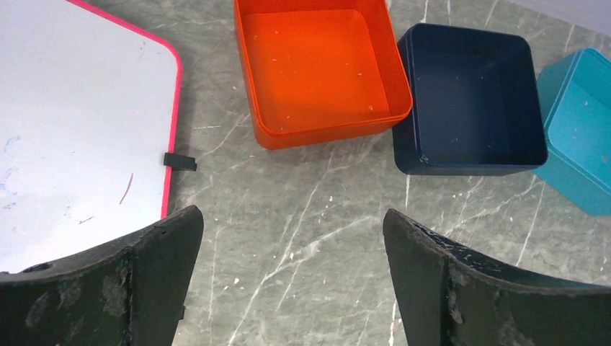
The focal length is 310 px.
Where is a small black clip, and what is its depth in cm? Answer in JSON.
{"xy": [179, 162], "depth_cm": 31.5}
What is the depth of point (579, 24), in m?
0.523
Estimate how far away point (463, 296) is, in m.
0.073
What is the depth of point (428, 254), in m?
0.094
